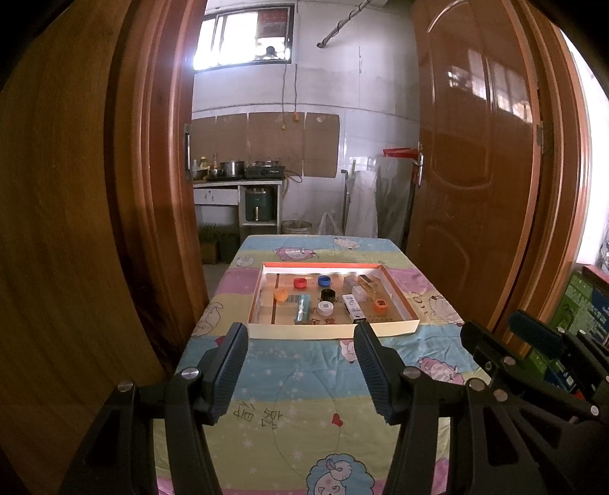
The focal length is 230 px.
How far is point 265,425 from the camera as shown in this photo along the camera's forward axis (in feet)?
0.754

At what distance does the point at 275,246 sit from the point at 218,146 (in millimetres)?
1848

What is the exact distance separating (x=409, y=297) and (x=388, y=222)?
137.7 centimetres

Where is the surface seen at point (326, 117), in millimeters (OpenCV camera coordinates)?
(232, -1437, 1924)

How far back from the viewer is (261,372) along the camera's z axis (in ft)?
1.000

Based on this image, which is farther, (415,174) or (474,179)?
(415,174)

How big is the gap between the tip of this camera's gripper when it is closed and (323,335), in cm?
25.3

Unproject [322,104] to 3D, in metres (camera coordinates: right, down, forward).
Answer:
(0.192, -1.566, 1.868)

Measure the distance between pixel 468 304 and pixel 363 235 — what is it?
1043 millimetres

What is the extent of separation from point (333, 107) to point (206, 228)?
1.707m

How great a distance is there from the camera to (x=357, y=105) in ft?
6.123

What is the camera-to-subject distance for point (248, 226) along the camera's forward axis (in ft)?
6.347

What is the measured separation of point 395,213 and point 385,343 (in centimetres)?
149.6

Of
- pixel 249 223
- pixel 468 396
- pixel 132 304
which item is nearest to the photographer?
pixel 468 396

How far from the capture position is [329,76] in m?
1.732

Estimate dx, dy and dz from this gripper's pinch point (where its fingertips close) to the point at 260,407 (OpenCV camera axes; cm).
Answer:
(-5.2, 14.3, 12.3)

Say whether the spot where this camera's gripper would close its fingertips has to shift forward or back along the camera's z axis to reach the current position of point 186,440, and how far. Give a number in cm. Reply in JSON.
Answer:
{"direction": "back", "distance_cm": 8.5}

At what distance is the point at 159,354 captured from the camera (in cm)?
28.4

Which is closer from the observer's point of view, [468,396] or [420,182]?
[468,396]

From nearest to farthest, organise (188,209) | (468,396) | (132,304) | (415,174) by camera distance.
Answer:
(468,396), (132,304), (188,209), (415,174)

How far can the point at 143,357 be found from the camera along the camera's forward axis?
0.771 ft

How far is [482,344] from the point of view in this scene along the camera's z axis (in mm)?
95

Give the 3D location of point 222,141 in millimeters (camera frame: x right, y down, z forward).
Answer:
(-788, -1227, 1987)

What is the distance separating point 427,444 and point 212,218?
228.2 cm

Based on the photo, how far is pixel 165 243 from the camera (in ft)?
0.995

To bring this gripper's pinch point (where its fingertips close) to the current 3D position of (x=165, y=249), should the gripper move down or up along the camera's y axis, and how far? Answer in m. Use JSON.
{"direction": "up", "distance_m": 0.059}
